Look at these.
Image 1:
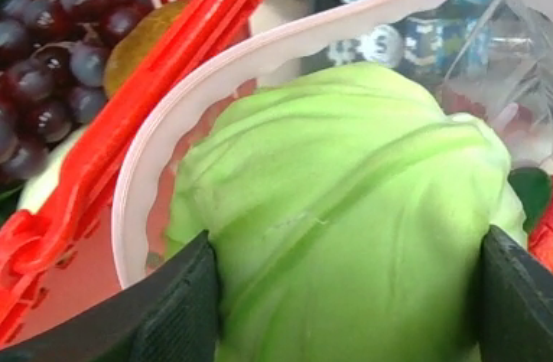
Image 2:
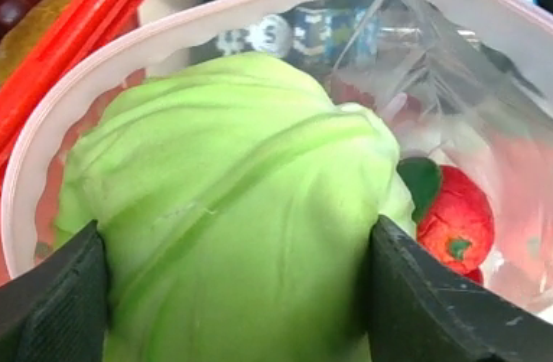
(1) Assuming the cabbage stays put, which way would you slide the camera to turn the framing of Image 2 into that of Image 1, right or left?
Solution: Left
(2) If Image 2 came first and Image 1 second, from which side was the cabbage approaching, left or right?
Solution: Left
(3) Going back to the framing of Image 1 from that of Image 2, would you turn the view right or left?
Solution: Left
